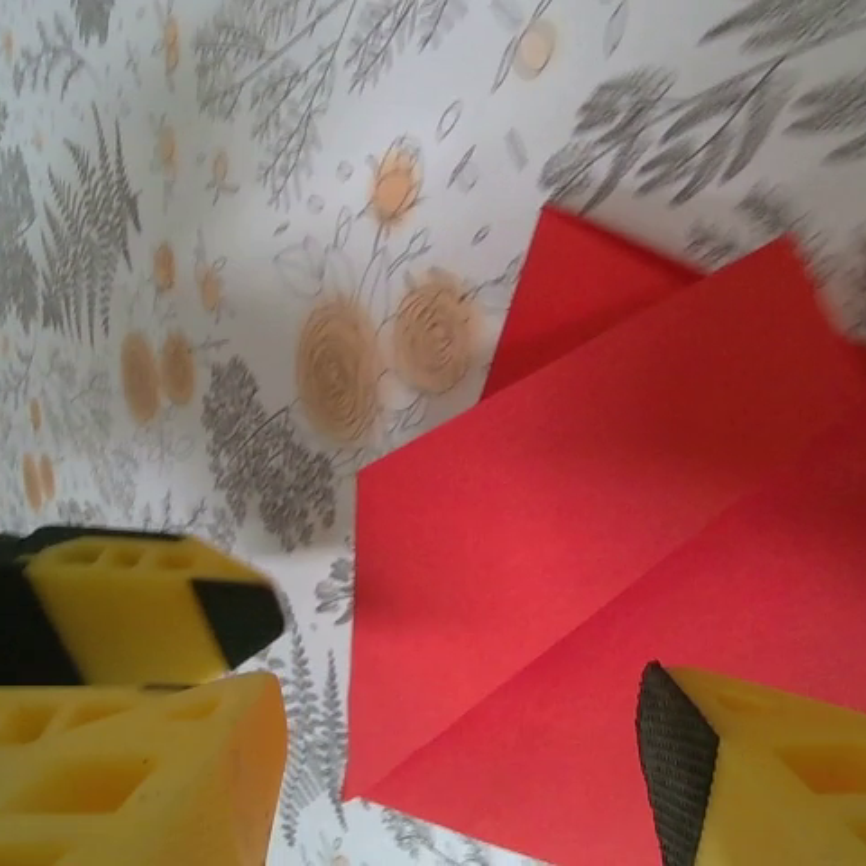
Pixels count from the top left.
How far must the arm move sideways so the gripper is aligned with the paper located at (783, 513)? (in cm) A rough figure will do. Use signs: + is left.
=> -5
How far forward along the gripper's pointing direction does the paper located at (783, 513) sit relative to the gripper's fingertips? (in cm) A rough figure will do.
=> 3
